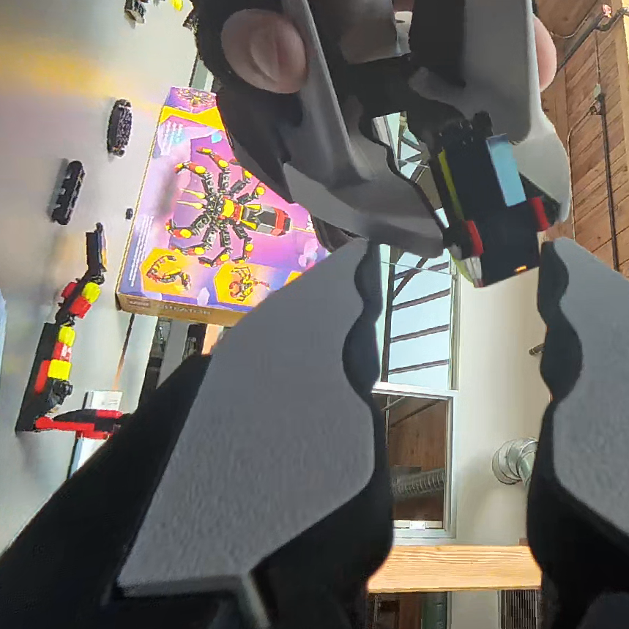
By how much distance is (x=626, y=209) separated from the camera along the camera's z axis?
4.037 metres

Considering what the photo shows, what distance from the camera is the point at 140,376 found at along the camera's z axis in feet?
2.213

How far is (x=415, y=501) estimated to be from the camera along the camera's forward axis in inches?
178.17

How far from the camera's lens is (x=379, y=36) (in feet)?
0.619

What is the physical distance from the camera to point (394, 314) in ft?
14.821

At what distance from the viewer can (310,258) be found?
19.03 inches

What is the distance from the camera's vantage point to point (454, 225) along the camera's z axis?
0.128 metres

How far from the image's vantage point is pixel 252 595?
6.7 cm

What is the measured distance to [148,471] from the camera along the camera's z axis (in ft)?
0.267
